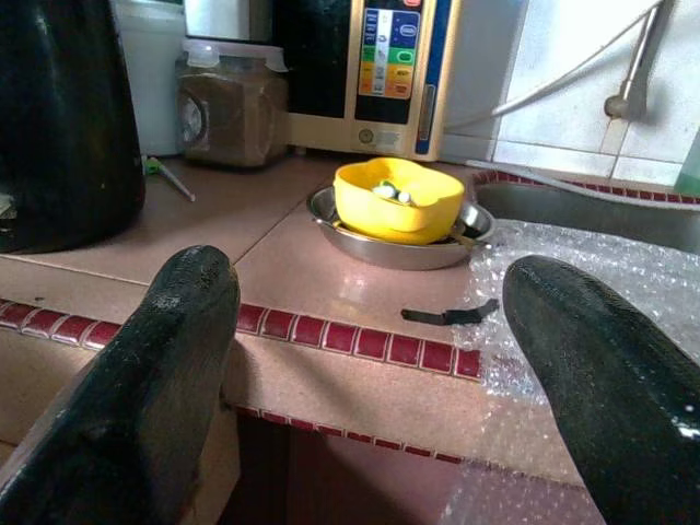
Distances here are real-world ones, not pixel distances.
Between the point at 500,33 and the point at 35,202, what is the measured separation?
644 millimetres

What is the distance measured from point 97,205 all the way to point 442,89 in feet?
1.378

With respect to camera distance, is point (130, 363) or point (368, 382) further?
point (368, 382)

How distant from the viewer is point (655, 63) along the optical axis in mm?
636

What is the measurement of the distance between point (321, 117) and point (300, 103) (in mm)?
33

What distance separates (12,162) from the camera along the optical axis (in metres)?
0.282

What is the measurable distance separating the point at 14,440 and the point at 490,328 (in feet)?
1.053

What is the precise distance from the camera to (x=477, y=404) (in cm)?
25.0

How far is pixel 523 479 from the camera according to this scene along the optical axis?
0.271 meters

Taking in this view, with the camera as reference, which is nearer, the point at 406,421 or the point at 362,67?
the point at 406,421

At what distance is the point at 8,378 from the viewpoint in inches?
10.64

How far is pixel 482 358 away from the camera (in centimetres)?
24.5

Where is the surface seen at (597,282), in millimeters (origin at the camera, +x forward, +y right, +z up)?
(88, 49, -4)

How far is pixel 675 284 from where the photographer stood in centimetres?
30.2

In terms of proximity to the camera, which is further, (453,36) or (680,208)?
(680,208)

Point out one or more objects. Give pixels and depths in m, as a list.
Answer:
- steel dish [381,253]: 0.327 m

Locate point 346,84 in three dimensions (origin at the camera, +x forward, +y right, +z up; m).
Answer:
(0.567, -0.009, 0.229)

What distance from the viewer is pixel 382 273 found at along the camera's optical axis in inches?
13.03
